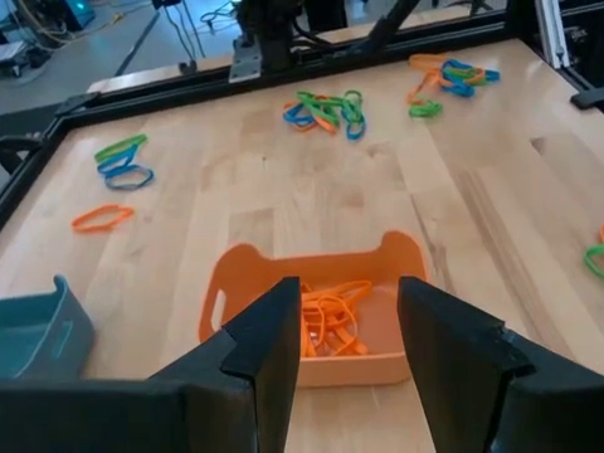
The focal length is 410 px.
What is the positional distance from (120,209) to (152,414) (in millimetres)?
498

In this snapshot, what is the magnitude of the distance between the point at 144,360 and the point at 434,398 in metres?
0.30

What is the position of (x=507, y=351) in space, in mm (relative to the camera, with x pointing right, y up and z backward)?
(33, -20, -64)

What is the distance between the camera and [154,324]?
1.176 ft

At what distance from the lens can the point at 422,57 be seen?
59.6 cm

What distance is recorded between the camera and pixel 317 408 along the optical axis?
0.907ft

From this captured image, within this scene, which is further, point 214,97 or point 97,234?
point 214,97

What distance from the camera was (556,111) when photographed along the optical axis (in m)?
0.45

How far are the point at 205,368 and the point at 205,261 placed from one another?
349 mm

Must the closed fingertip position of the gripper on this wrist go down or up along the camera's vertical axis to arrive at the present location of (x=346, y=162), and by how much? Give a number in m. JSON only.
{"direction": "up", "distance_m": 0.092}

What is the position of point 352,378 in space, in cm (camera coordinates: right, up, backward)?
(3.3, -9.8, -26.1)

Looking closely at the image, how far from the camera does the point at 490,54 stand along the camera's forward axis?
57.3 centimetres

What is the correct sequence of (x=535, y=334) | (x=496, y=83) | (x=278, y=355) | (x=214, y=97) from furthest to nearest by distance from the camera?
(x=214, y=97), (x=496, y=83), (x=535, y=334), (x=278, y=355)

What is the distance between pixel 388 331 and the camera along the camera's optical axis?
30.1cm

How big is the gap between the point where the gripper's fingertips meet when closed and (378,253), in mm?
209

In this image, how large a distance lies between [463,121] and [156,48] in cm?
359.8

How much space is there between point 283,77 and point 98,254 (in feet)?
1.21

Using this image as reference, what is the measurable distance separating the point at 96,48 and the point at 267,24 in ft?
12.59

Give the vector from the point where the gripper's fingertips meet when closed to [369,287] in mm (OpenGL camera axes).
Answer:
(41, -29, -217)

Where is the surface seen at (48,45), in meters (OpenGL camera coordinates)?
(-2.365, 1.685, -3.857)

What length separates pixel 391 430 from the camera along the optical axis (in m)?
0.26

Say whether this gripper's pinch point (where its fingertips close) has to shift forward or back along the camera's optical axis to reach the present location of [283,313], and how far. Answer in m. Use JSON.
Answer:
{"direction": "back", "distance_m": 0.028}

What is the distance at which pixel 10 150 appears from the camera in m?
0.61

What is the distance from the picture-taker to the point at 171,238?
43.3cm

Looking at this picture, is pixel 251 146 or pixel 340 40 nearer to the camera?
pixel 251 146

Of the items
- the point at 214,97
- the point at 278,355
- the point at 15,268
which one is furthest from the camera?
the point at 214,97

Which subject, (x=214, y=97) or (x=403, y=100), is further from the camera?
(x=214, y=97)
